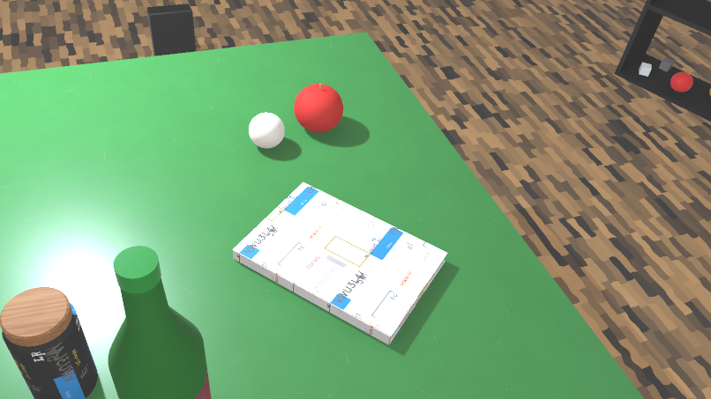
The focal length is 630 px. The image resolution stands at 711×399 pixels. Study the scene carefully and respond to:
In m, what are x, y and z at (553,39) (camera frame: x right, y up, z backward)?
(0.859, 0.697, -2.723)

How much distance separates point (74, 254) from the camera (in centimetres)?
82.2

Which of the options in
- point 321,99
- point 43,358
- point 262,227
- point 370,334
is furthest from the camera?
point 321,99

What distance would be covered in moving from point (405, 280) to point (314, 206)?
0.18m

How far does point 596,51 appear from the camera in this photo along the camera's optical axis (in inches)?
105.54

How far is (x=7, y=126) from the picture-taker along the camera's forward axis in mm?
991

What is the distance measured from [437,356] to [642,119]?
75.59 inches

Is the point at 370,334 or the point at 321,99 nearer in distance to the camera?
the point at 370,334

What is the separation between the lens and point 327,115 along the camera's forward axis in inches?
39.59

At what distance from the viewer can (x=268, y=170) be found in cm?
97.3

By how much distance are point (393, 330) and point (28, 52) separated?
206.7cm

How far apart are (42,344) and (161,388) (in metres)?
0.17

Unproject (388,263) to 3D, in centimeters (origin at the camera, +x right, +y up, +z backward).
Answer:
(4.4, -8.5, -83.5)

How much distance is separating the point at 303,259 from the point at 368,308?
0.369 feet

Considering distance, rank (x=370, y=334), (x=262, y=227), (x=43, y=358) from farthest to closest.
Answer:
(x=262, y=227)
(x=370, y=334)
(x=43, y=358)

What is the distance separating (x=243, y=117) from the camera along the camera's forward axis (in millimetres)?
1063

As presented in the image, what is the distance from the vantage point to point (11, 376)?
0.69 meters

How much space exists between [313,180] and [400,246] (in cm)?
19.0

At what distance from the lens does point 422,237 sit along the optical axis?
0.90m

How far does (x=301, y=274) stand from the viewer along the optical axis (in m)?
0.81

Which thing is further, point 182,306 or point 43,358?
point 182,306

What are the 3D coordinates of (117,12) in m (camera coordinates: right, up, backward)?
(-0.951, 0.748, -2.537)
